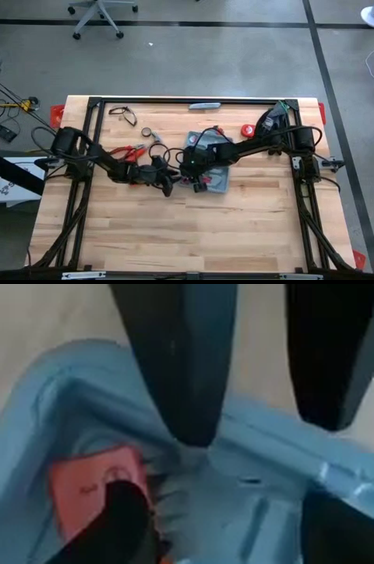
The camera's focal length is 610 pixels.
Question: Taking the spot at (221, 302) as the closer one, how much farther is the spot at (222, 529)?
Answer: Around 3 centimeters deeper.

Question: Tell me the distance between the camera and the spot at (216, 484).
Answer: Roughly 13 centimeters from the viewpoint.

Question: What's the distance from my viewpoint to the spot at (361, 322)?
Answer: Around 11 centimeters.

